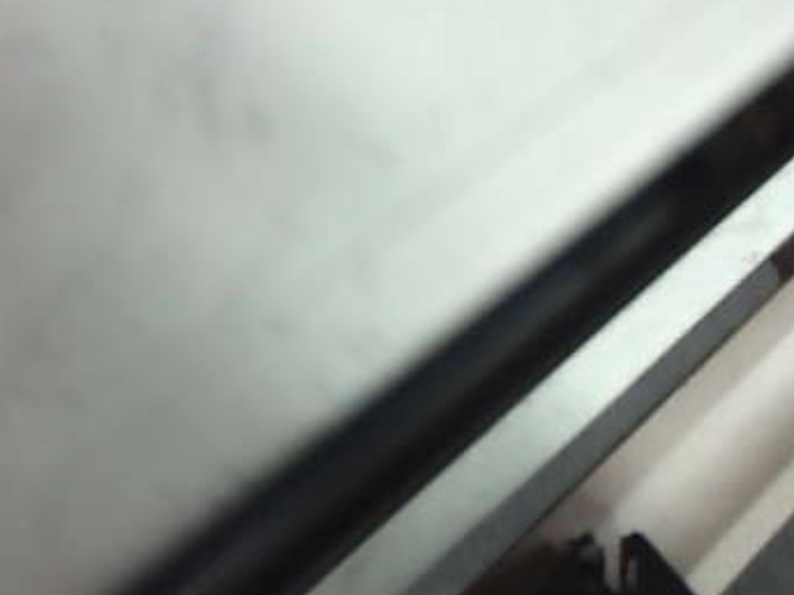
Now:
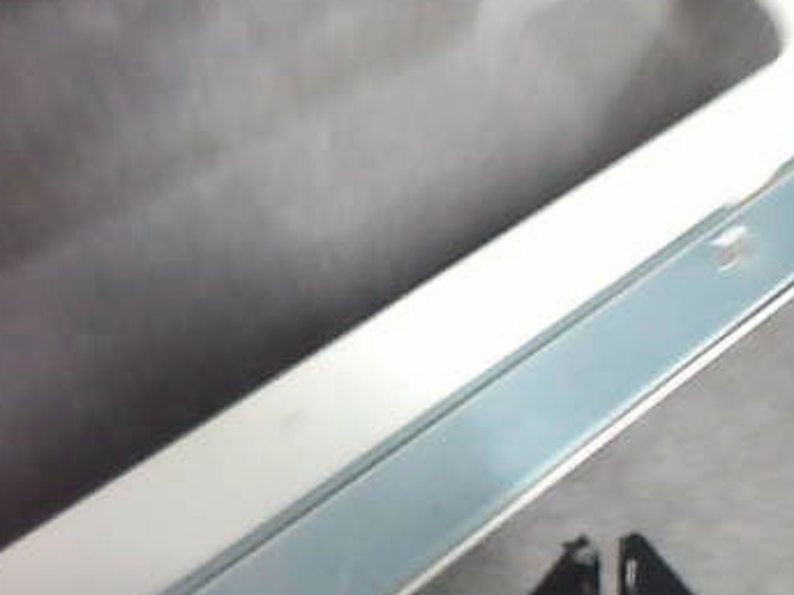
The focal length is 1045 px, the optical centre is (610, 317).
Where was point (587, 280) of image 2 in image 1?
out of view
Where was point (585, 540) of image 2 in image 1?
on the gripper
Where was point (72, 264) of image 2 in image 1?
out of view
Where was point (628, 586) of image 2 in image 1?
on the gripper
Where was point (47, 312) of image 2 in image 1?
out of view
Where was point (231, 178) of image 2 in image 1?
out of view
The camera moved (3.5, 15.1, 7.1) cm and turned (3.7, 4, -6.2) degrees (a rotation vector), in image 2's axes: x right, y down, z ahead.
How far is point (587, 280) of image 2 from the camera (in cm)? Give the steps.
Same point in image 1: out of view, so can't triangulate
Depth by eye ≈ 19.5 cm
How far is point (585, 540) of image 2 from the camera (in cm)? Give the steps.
Same point in image 1: it moves with the camera, so can't triangulate
Depth by eye ≈ 22.0 cm
